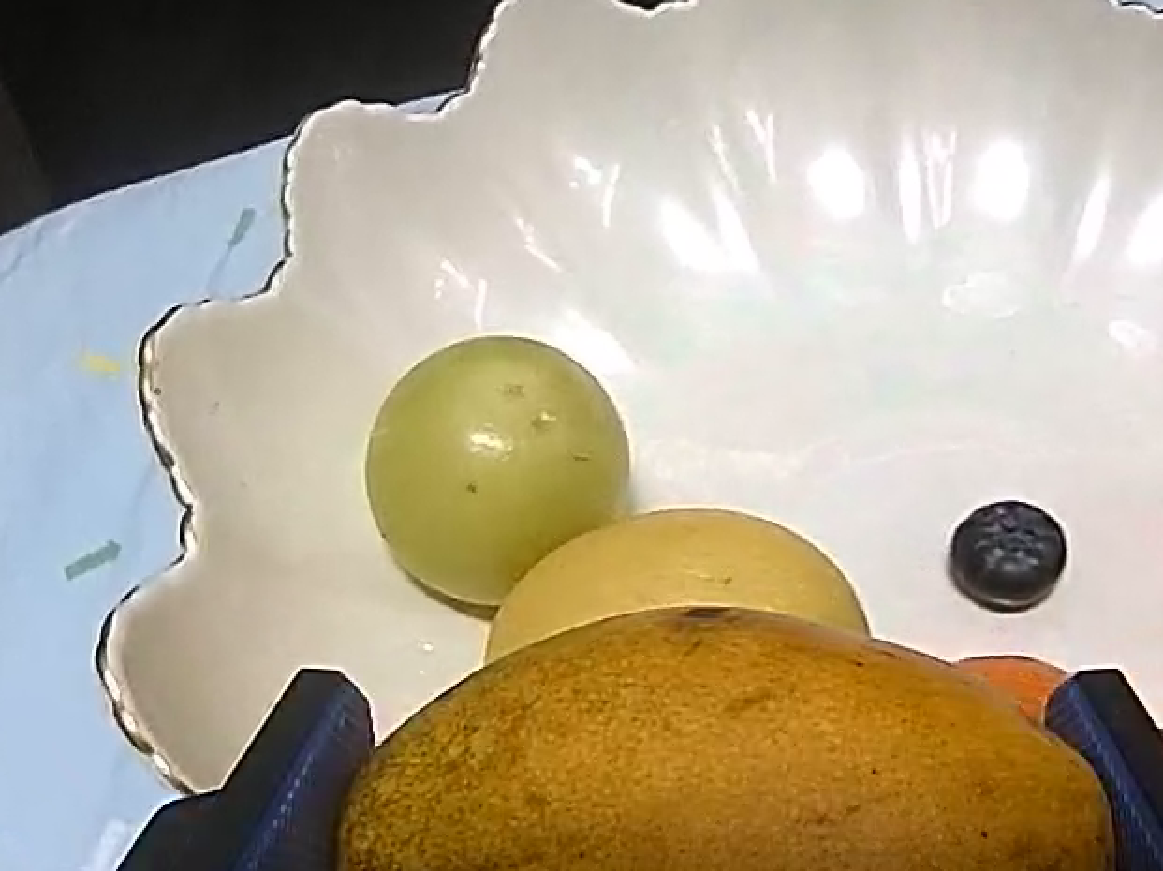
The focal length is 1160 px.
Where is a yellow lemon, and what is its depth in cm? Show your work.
Position in the image: (673, 575)
Opposite edges: (511, 590), (838, 568)
Span in the image = √((838 - 511)² + (590 - 568)²) = 328 px
Actual span ≈ 4.9 cm
Depth = focal length · actual span / span in the image = 1160 · 4.9 / 328 = 17.3 cm
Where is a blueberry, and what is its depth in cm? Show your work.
Position in the image: (1008, 555)
Opposite edges: (976, 604), (1036, 507)
Span in the image = √((1036 - 976)² + (604 - 507)²) = 114 px
Actual span ≈ 2.2 cm
Depth = focal length · actual span / span in the image = 1160 · 2.2 / 114 = 22.4 cm
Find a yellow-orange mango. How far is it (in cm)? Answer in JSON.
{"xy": [720, 855], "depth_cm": 8.6}
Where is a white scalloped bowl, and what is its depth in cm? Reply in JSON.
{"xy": [907, 160], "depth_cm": 27.3}
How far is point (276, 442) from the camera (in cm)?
19.4
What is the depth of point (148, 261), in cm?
30.5
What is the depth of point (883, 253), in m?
0.270
